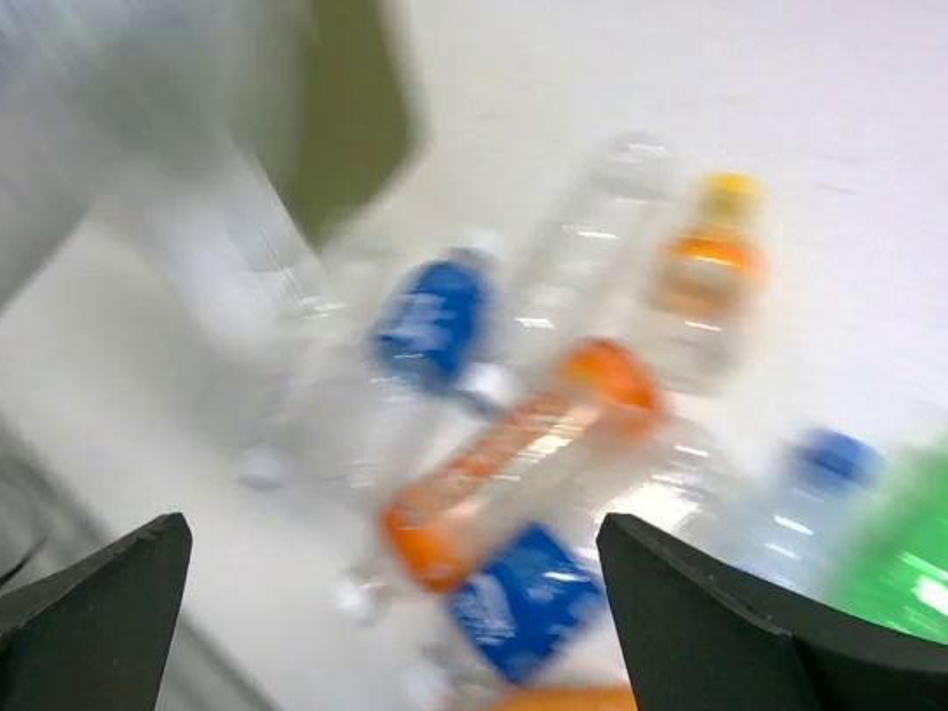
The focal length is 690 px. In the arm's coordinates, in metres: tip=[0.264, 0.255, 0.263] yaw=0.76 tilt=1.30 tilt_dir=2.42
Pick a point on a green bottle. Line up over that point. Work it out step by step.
Green bottle: pixel (893, 582)
Spot straight below the gripper: (529, 652)
Gap right in the image ≈ 0.172 m
Gap up in the image ≈ 0.024 m
Image right, in the arm's axes = (cos(yaw), sin(yaw)) = (cos(0.76), sin(0.76)) = (0.725, 0.689)
Image up, in the arm's axes = (-sin(yaw), cos(yaw)) = (-0.689, 0.725)
Move = gap right × image right + gap up × image up = 0.172 × (0.725, 0.689) + 0.024 × (-0.689, 0.725) = (0.108, 0.136) m
New position = tip + move = (0.264, 0.255) + (0.108, 0.136) = (0.372, 0.391) m
Length of the move = √(0.108² + 0.136²) = 0.174 m
Lined up before the move (within 0.02 m)? 0.174 ≥ 0.02, so no
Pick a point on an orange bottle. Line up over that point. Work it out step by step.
Orange bottle: pixel (445, 521)
Spot straight below the gripper: (529, 652)
Gap right in the image ≈ -0.039 m
Gap up in the image ≈ 0.070 m
Image right, in the arm's axes = (cos(yaw), sin(yaw)) = (cos(0.76), sin(0.76)) = (0.725, 0.689)
Image up, in the arm's axes = (-sin(yaw), cos(yaw)) = (-0.689, 0.725)
Move = gap right × image right + gap up × image up = -0.039 × (0.725, 0.689) + 0.070 × (-0.689, 0.725) = (-0.077, 0.024) m
New position = tip + move = (0.264, 0.255) + (-0.077, 0.024) = (0.187, 0.279) m
Length of the move = √((-0.077)² + 0.024²) = 0.081 m
Lined up before the move (within 0.02 m)? 0.081 ≥ 0.02, so no
